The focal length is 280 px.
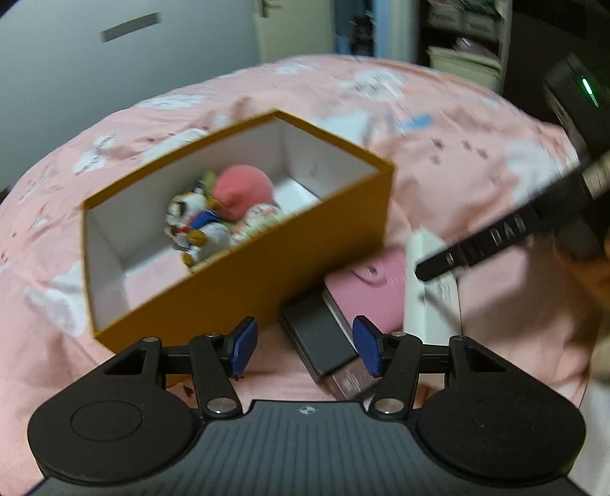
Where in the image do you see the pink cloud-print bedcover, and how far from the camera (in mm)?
[458, 152], 308 mm

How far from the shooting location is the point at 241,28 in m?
1.66

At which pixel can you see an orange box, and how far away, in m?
[267,274], 0.233 m

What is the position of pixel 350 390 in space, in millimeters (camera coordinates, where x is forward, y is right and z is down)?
(221, 37, 115)

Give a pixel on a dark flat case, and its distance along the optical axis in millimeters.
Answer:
(319,340), 246 millimeters

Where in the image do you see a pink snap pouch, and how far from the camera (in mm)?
(377, 282), 268 mm

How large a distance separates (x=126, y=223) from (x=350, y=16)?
518.4 cm

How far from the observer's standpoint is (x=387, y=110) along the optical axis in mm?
491

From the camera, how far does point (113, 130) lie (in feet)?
2.13

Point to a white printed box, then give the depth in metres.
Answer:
[431, 297], 0.220 metres

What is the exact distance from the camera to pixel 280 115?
0.37 metres

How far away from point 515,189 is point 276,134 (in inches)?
13.09

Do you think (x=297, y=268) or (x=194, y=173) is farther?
(x=194, y=173)

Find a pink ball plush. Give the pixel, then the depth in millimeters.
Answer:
[240,190], 346 millimeters

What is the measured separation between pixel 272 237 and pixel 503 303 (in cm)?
19.6

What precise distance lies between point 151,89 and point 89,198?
192.9cm

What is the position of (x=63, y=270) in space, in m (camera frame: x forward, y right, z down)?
(0.273, -0.324, 0.021)

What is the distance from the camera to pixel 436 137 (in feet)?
1.12

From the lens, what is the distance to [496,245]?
123mm

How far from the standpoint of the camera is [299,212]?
216mm

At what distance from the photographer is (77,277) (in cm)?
26.4

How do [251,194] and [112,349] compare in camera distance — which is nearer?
[112,349]

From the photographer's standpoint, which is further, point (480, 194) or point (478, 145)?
point (478, 145)
